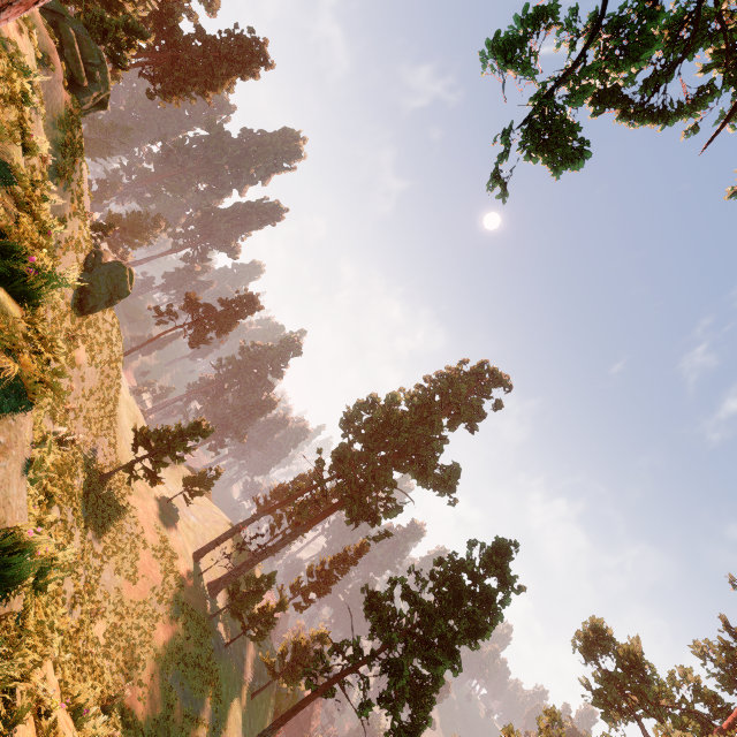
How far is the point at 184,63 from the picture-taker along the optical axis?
41.3 m

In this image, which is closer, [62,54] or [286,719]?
[62,54]

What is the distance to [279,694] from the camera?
138 feet

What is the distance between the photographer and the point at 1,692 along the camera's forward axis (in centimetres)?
241

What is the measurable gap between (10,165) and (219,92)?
160 ft

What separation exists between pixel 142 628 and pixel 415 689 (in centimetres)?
1850

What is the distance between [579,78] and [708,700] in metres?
56.8

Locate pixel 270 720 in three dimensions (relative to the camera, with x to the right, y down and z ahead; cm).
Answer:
(-1070, 3822, 4003)

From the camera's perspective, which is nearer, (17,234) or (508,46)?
(17,234)

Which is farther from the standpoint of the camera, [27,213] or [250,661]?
[250,661]

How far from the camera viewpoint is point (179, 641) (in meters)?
26.5

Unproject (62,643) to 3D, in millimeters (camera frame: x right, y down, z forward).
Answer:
(-7798, 7005, 9398)

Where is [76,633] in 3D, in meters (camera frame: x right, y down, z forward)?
(-8.59, 7.81, 10.84)

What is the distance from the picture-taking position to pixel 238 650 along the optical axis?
37375mm

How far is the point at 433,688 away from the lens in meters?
21.9

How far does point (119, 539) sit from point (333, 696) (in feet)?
59.9

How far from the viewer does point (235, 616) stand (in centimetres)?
3241

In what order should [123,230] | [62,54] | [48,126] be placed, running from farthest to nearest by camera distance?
[123,230] > [62,54] > [48,126]

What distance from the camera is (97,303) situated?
24.6 m

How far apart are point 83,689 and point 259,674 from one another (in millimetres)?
44139

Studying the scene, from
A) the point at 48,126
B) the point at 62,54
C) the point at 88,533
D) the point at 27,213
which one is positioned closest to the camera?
the point at 27,213

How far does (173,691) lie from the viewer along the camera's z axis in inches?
945

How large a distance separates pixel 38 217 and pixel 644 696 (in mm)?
53489
